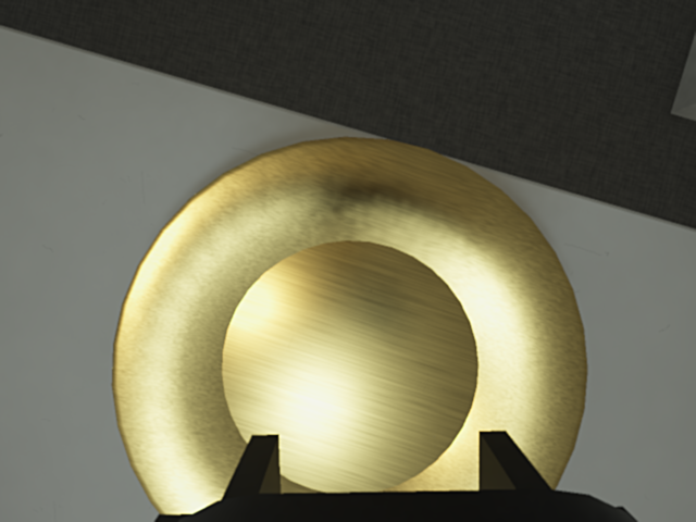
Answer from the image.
Where along the depth axis is the plate seen at (346, 328), counting from the camera, in cm? Leave out the unit.
Answer: 23.8
Length of the straight line joining the plate seen at (346, 328) and point (174, 63), in cm? Leave out the unit.
Answer: 102.0
How much distance lies between point (461, 83) and point (20, 248), point to point, in cm? Leave out the unit.
Answer: 101.1
Distance of point (310, 190) from camera < 36 cm? (Y/N)
Answer: Y
